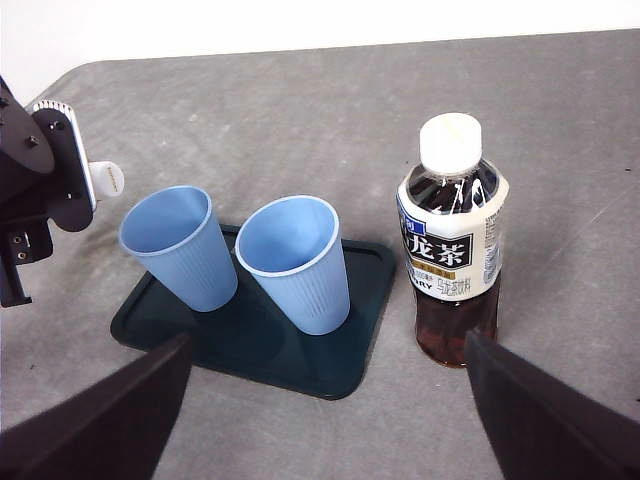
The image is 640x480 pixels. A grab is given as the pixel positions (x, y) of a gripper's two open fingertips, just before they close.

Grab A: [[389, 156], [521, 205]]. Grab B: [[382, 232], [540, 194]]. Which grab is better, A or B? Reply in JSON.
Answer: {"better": "A", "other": "slips"}

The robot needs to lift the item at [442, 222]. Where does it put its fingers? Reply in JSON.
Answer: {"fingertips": [[381, 201], [532, 166]]}

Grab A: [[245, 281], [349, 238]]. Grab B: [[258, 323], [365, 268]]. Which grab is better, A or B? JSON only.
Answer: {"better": "A", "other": "slips"}

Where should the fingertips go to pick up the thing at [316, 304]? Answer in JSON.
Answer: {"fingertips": [[244, 278], [347, 234]]}

